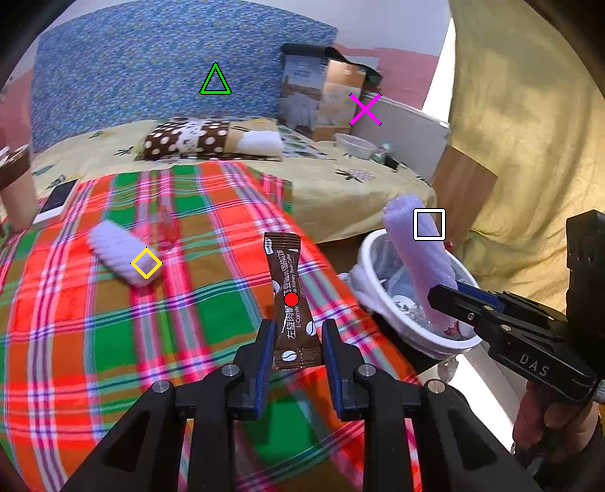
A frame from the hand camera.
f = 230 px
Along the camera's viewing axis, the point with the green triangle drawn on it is 94.0 centimeters out.
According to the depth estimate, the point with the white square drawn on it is 13.3 centimeters from the camera.
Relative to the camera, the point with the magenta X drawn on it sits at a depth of 114.4 centimeters.
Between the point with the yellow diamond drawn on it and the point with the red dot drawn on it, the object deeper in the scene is the point with the yellow diamond drawn on it.
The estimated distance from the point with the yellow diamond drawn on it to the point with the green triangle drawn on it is 135.6 centimeters.
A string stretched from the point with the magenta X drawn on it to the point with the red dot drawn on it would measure 145.1 centimeters.
